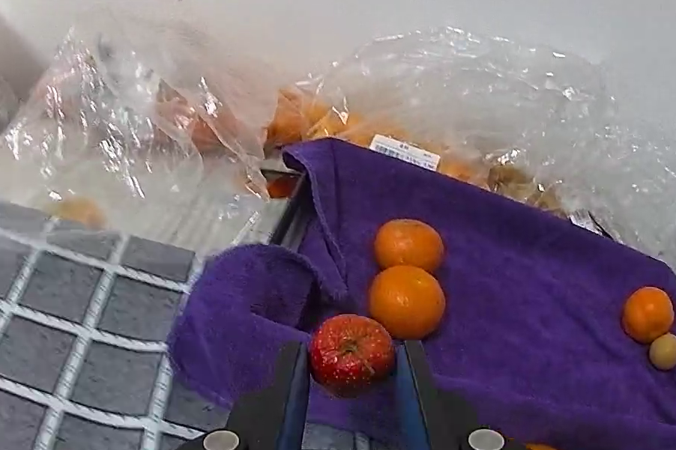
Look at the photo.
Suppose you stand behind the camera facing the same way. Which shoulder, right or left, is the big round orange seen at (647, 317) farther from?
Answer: left
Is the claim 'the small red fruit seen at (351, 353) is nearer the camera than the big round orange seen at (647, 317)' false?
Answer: no
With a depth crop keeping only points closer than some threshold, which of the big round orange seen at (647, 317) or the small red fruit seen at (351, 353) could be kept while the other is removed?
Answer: the small red fruit
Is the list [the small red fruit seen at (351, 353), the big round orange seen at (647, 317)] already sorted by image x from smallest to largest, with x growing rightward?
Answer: yes
